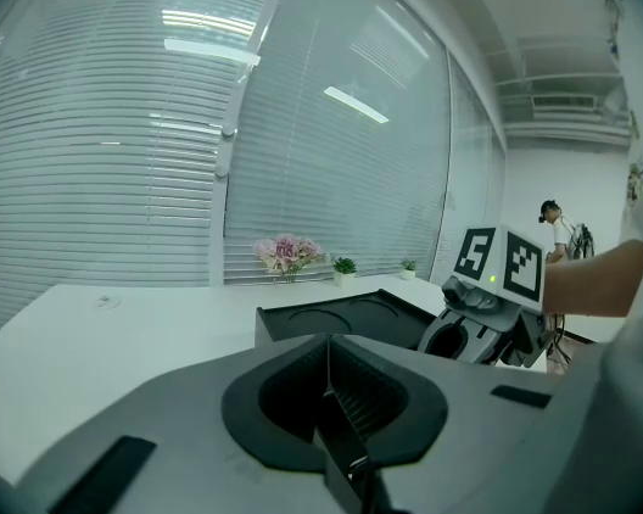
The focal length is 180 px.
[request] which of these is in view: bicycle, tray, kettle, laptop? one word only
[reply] Tray
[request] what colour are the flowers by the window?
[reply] pale pink
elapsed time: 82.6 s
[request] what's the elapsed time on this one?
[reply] 82.6 s
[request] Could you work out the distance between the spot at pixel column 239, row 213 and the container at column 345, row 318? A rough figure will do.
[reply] They're about 35 cm apart.
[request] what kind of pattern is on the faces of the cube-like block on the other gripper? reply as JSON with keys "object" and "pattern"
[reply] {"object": "block on gripper", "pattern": "black and white square fiducial markers"}
